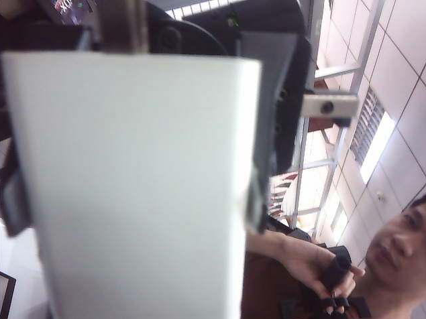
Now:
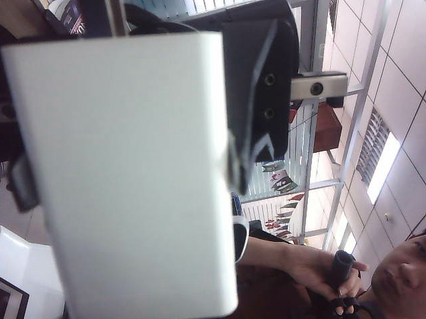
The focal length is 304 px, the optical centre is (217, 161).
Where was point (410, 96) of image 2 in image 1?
[407, 74]
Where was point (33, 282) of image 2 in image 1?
[21, 267]
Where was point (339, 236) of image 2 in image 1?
[331, 214]
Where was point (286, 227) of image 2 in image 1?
[279, 206]
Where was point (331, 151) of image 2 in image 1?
[326, 130]
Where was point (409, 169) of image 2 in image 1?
[403, 148]
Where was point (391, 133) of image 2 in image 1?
[386, 112]
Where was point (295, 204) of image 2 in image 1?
[289, 183]
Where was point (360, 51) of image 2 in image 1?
[357, 28]
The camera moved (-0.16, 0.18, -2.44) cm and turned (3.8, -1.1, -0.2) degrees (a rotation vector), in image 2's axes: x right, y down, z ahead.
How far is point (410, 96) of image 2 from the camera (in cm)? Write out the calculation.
Same point in image 1: (407, 74)
Lens distortion: small
Without the rotation = (407, 74) rotated by (-3.8, 1.1, 0.2) degrees = (412, 95)
Parallax in x = 412 - 410 = 2 px, too small to triangulate
Depth ~ 206.5 cm
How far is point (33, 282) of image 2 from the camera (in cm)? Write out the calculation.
Same point in image 1: (21, 267)
Lens distortion: small
Without the rotation = (21, 267) rotated by (-3.8, 1.1, 0.2) degrees = (24, 288)
Parallax in x = 24 - 33 = -9 px, too small to triangulate
Depth ~ 64.7 cm
